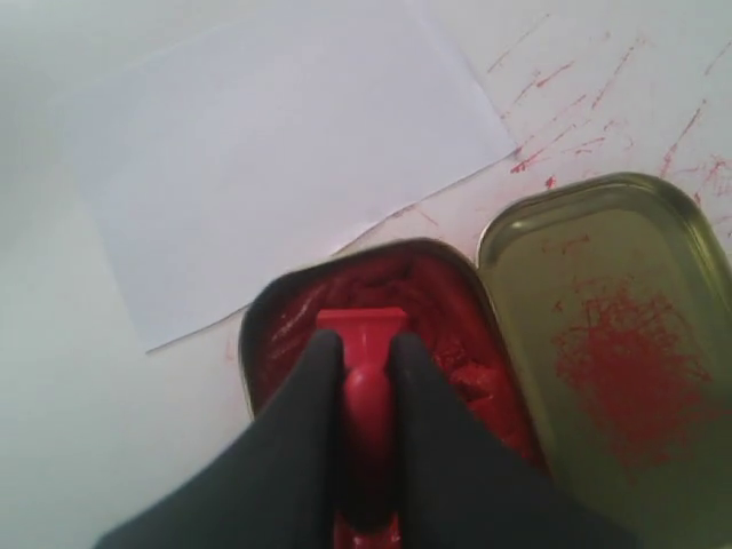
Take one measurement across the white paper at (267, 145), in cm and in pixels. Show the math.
Physical size ≈ 15.2 cm
Opposite edges: (99, 230), (455, 52)
Size in the image = √((455 − 99)² + (230 − 52)²) = 398 px
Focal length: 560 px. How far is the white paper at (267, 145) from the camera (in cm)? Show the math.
Depth = focal length × physical size ÷ size in the image = 560 × 15.2 ÷ 398 = 21.4 cm
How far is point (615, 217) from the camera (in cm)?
20.7
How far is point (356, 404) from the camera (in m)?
0.102
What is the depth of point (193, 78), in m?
0.223
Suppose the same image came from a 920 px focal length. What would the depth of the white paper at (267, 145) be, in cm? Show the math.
Depth = focal length × physical size ÷ size in the image = 920 × 15.2 ÷ 398 = 35.1 cm
